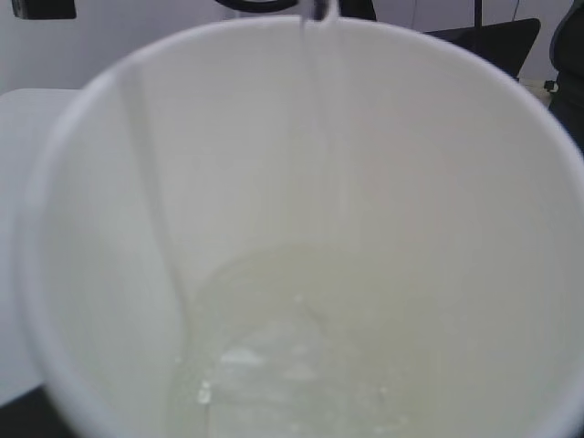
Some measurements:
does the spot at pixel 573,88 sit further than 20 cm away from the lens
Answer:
yes
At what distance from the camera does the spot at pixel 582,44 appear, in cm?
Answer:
about 37 cm
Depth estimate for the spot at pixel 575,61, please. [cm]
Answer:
about 37 cm
